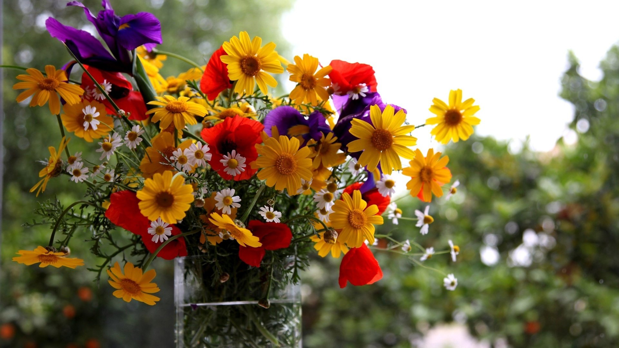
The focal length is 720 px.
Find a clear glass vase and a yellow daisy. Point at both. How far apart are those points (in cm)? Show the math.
Clear glass vase: pixel (234, 306), depth: about 64.5 cm
Yellow daisy: pixel (46, 258), depth: about 55.2 cm
Offset in the image plane: about 14.4 cm
Depth offset = 64.5 - 55.2 = 9.3 cm
Straight-line distance = sqrt(offset in the image plane^2 + depth offset^2) = sqrt(14.4^2 + 9.3^2) = 17.1 cm
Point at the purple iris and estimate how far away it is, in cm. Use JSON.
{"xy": [298, 120], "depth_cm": 60.5}
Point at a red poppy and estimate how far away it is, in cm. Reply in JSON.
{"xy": [141, 224], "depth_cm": 56.5}
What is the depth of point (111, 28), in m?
0.616
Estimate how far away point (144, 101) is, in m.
0.639
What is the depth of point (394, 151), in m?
0.569
